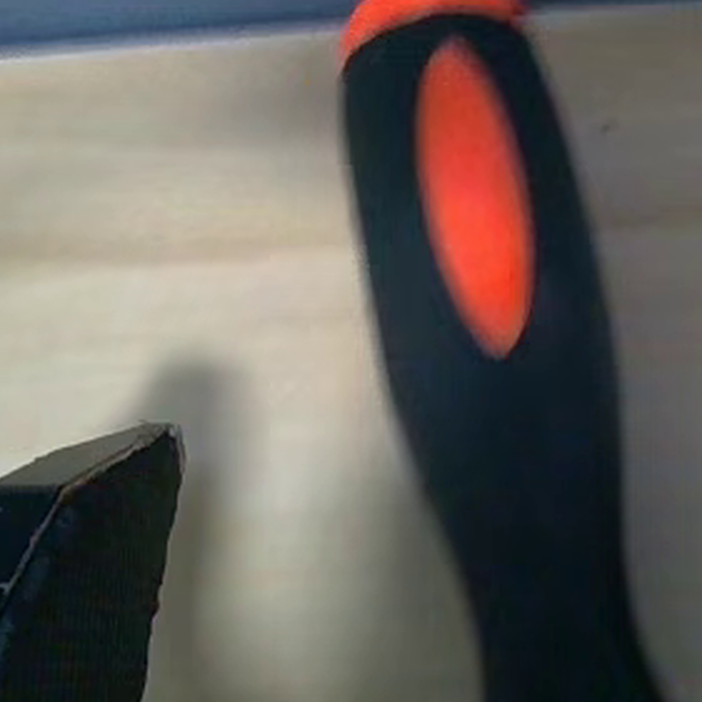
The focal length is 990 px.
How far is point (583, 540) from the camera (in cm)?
9.4
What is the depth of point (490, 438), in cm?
9.5
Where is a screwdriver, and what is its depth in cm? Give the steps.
Position in the image: (493, 415)
Edges: (423, 487), (619, 445)
Apparent size = √((619 − 423)² + (487 − 445)²) = 200 px
Physical size ≈ 2.0 cm
Depth = focal length × physical size / apparent size = 990 × 2.0 / 200 = 9.9 cm
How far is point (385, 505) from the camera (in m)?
0.111
